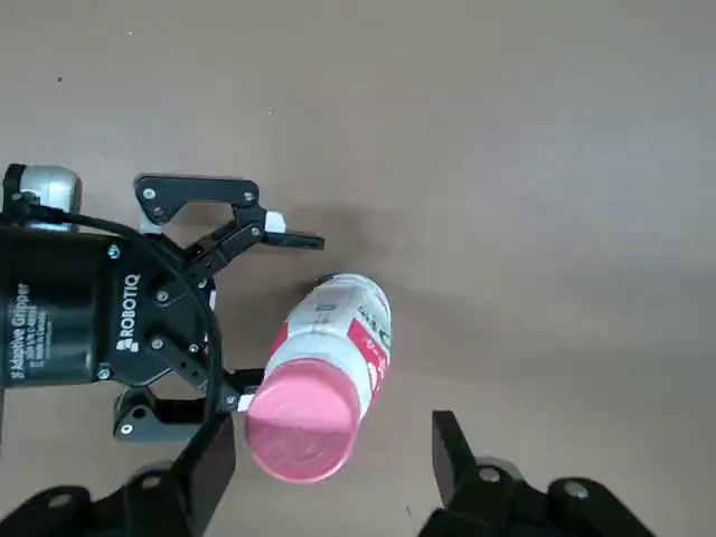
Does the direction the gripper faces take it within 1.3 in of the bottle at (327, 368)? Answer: yes
